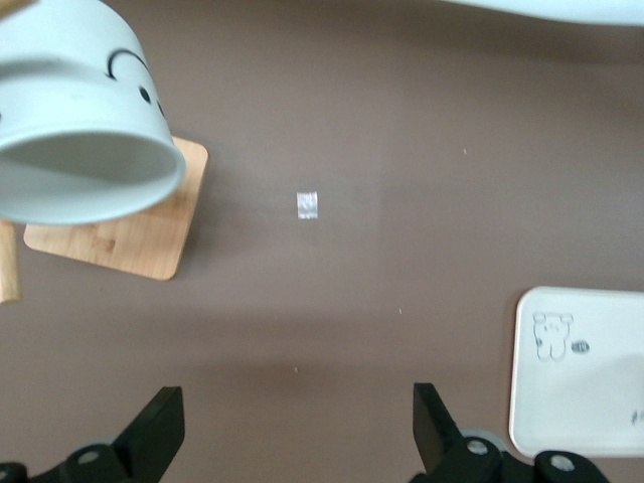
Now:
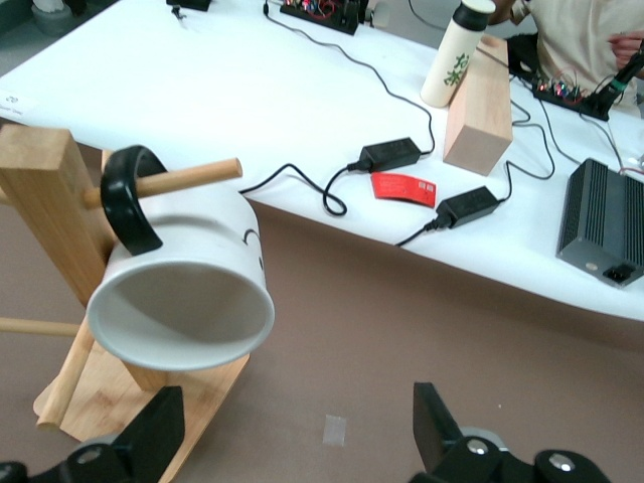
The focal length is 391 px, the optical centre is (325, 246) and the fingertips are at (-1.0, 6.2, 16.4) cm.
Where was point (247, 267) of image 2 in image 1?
[123, 113]
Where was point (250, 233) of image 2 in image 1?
[116, 58]
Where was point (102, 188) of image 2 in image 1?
out of view
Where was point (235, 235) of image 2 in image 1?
[93, 71]
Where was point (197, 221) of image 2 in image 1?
[32, 67]
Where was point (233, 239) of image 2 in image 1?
[92, 79]
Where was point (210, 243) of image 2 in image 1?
[60, 96]
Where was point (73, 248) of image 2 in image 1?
out of view
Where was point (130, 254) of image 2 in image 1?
out of view
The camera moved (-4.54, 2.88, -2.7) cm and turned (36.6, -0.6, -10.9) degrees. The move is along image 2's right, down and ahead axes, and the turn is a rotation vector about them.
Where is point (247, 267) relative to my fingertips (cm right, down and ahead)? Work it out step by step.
Same point in image 1: (123, 113)
Lens distortion: small
Without the rotation = (123, 113) rotated by (-36.6, 0.6, 10.9) degrees = (139, 335)
Parallax in x = 139 − 247 = -108 px
Pixels from centre = 139 − 325 = -186 px
Depth = (focal length × move right − pixels from centre × move ahead) ÷ parallax = (391 × (-4.54) − (-186) × (-2.7)) ÷ (-108) = (-1775.14 − 502.2) ÷ (-108) = -2277.34 ÷ (-108) = 21.1 cm
Right of the camera = (x − centre x) × depth ÷ focal length = (247 − 325) × 21.1 ÷ 391 = -4.2 cm
Down from the camera = (y − centre y) × depth ÷ focal length = (267 − 246) × 21.1 ÷ 391 = 1.1 cm
Offset = (right, down, depth) − fingertips = (-4.2, 1.1, 21.1) − (-1.0, 6.2, 16.4) = (-3.2, -5.1, 4.7) cm
Would closing now pinch that exact spot? no
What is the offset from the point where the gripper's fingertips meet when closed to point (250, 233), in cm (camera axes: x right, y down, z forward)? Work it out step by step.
Same point in image 1: (116, 58)
Lens distortion: small
Without the rotation = (116, 58) rotated by (-36.6, 0.6, 10.9) degrees = (155, 289)
Parallax in x = 155 − 250 = -95 px
Pixels from centre = 155 − 325 = -170 px
Depth = (focal length × move right − pixels from centre × move ahead) ÷ parallax = (391 × (-4.54) − (-170) × (-2.7)) ÷ (-95) = (-1775.14 − 459) ÷ (-95) = -2234.14 ÷ (-95) = 23.5 cm
Right of the camera = (x − centre x) × depth ÷ focal length = (250 − 325) × 23.5 ÷ 391 = -4.5 cm
Down from the camera = (y − centre y) × depth ÷ focal length = (233 − 246) × 23.5 ÷ 391 = -0.8 cm
Offset = (right, down, depth) − fingertips = (-4.5, -0.8, 23.5) − (-1.0, 6.2, 16.4) = (-3.5, -7.0, 7.1) cm
Would closing now pinch that exact spot? no
